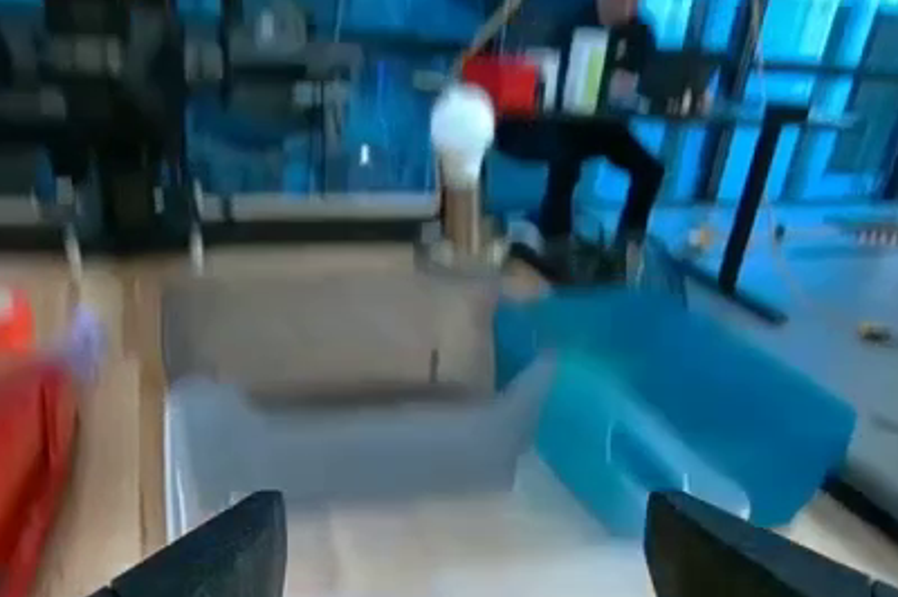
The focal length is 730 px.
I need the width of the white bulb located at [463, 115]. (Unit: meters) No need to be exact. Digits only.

0.06

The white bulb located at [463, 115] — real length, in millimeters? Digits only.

91

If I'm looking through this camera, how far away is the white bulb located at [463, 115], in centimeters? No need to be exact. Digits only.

65

